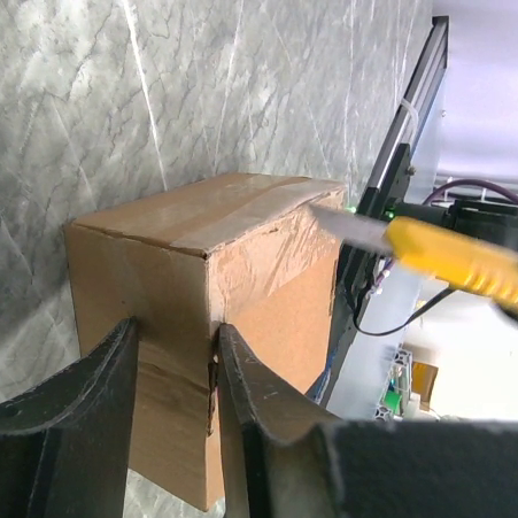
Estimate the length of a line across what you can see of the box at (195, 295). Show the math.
Physical span ≈ 13.3 cm
Endpoints: (174, 494), (208, 179)
Span in the image = √((208 - 174)² + (494 - 179)²) = 317 px
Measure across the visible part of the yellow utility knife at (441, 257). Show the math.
Physical span ≈ 1.7 cm
Endpoints: (434, 276), (452, 231)
Span in the image = √((452 - 434)² + (276 - 231)²) = 48 px
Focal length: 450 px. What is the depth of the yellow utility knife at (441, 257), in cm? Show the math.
Depth = focal length · physical span / span in the image = 450 · 1.7 / 48 = 15.9 cm
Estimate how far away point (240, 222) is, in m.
0.147
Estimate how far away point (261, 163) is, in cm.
26.0
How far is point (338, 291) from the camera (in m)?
0.436
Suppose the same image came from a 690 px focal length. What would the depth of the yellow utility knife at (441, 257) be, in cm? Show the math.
Depth = focal length · physical span / span in the image = 690 · 1.7 / 48 = 24.4 cm
